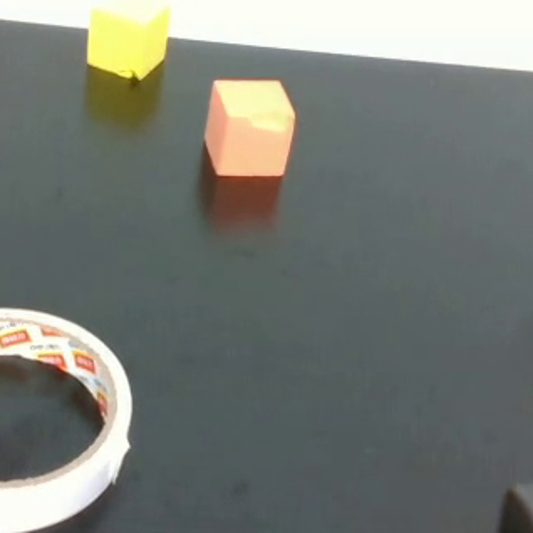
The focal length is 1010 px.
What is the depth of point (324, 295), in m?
0.483
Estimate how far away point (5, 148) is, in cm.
53.4
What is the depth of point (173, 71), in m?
0.622
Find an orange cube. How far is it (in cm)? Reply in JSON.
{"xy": [250, 124], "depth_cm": 52.9}
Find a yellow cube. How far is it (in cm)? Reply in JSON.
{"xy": [129, 36], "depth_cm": 59.4}
